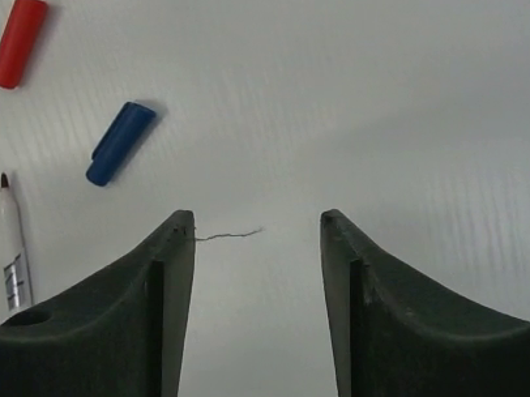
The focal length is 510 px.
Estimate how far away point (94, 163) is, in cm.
22.3
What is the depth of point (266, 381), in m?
0.24
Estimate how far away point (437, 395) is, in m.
0.06
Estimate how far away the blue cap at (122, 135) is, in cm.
23.0
